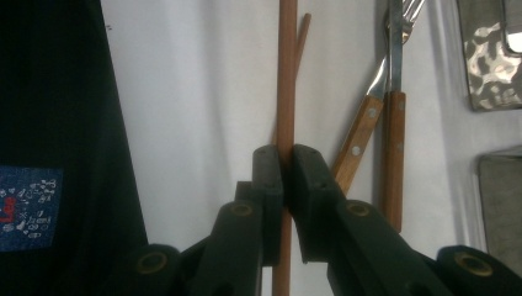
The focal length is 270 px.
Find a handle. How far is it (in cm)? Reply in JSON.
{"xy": [361, 130], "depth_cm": 17.3}
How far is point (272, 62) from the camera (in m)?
0.172
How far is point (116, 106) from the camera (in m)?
0.162
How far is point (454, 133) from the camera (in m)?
0.202
